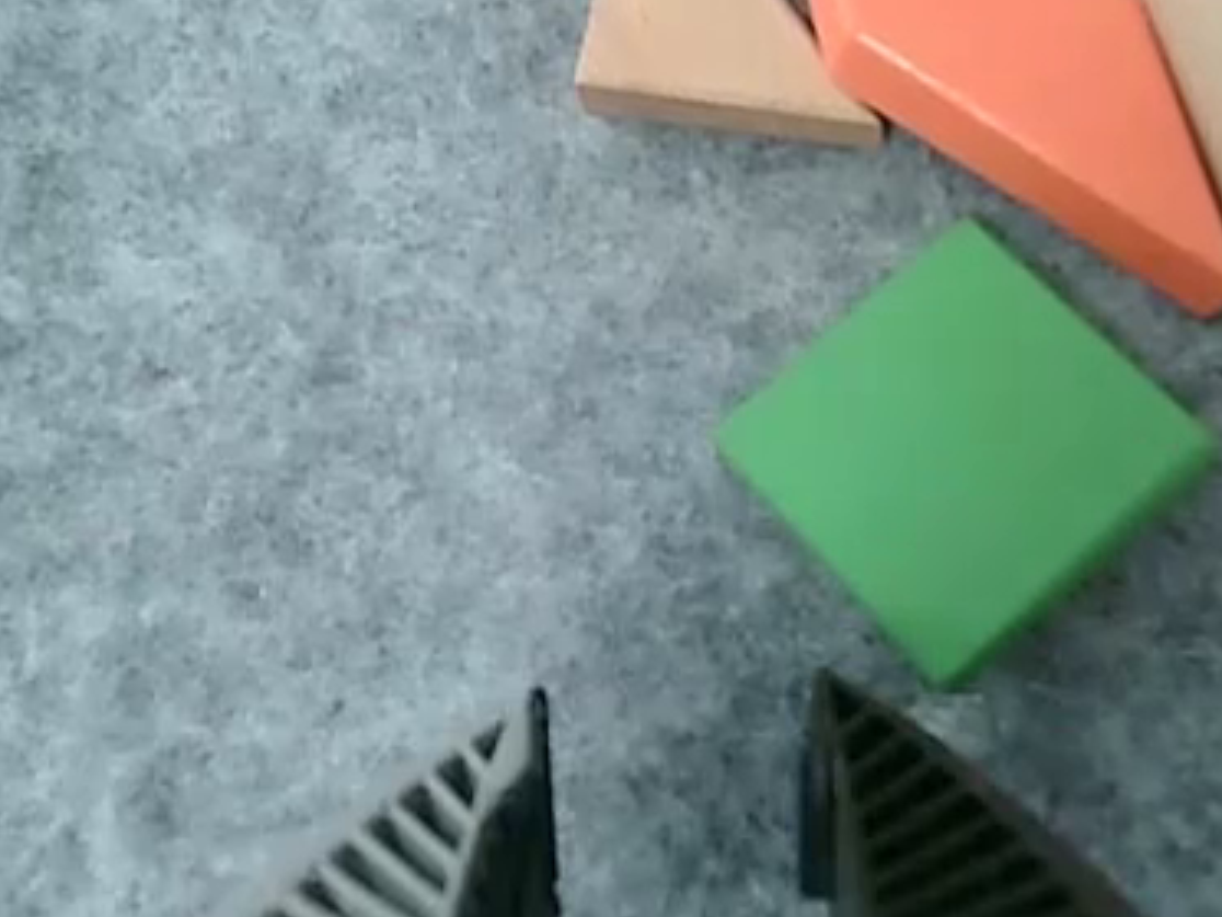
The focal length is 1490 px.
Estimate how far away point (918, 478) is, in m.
0.14
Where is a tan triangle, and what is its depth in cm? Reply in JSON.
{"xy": [691, 18], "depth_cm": 15.5}
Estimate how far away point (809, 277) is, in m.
0.16
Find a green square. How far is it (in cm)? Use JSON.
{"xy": [964, 451], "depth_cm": 13.6}
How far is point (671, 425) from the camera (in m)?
0.16
